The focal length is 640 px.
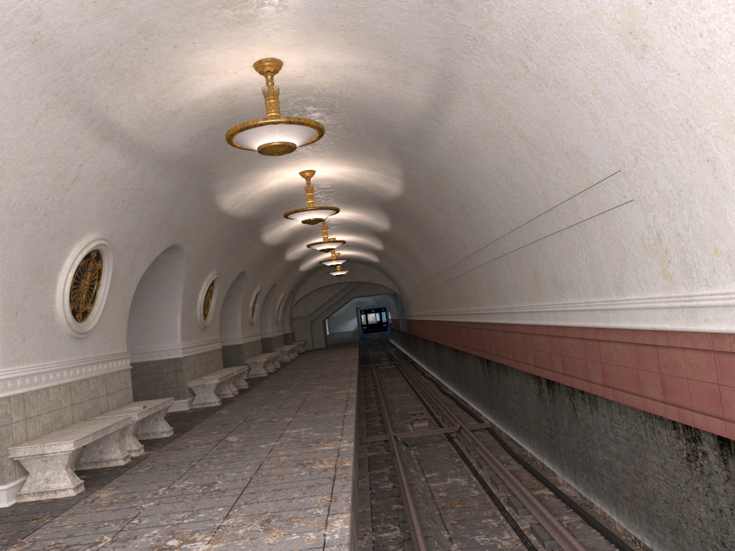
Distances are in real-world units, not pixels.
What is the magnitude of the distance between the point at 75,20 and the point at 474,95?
3.43 meters

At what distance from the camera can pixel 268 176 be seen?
1096cm

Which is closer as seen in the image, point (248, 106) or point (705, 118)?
point (705, 118)

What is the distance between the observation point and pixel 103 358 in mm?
8204

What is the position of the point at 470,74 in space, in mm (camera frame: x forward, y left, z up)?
(5661, -916, 1791)

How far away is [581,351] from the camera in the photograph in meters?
6.58

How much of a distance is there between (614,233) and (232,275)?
1144 centimetres

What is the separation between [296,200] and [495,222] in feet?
19.9

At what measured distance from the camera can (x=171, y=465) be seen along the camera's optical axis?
264 inches

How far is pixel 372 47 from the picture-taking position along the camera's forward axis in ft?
19.7

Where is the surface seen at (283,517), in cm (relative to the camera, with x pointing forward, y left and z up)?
(444, 58, -169)

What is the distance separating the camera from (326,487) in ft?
16.8

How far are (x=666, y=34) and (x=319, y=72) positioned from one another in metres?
4.08

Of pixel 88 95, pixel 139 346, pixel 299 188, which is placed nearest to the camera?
pixel 88 95

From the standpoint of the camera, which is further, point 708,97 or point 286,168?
point 286,168

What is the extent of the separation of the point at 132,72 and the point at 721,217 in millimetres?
4853

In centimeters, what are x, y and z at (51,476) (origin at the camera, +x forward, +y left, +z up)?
(589, 293, -186)

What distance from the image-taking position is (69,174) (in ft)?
20.5

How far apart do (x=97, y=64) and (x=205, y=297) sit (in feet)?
27.9

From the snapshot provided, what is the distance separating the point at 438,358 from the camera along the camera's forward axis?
20.2 meters

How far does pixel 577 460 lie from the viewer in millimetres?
7436

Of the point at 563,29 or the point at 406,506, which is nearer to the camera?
the point at 563,29

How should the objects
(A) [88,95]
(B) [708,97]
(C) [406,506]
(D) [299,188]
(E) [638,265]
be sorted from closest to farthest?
1. (B) [708,97]
2. (E) [638,265]
3. (A) [88,95]
4. (C) [406,506]
5. (D) [299,188]
